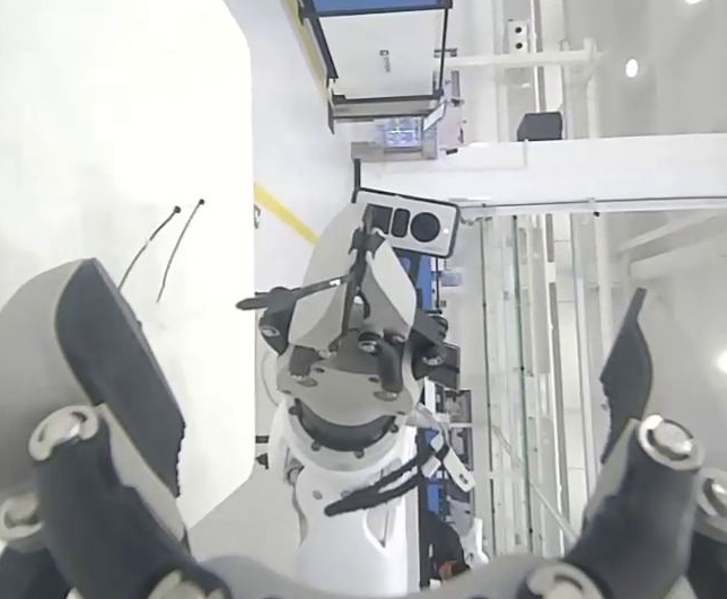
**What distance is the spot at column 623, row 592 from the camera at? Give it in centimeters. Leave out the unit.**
6.7

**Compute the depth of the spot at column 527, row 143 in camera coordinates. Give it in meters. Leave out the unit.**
3.227

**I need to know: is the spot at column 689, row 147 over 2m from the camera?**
yes

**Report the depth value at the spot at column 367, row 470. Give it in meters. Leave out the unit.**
0.326

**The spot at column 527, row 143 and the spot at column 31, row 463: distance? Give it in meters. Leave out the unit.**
3.520

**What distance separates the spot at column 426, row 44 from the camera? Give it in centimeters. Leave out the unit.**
237.0

